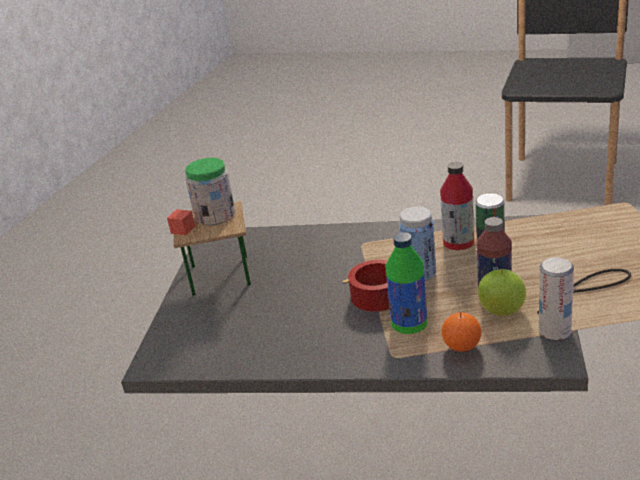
Physically, the jar near (210, 191) is about 0.13 meters in length.
The true width of the jar near (210, 191) is 0.08 meters.
The direct distance between the block near (181, 222) and the bottle near (493, 249) works out to 0.58 meters.
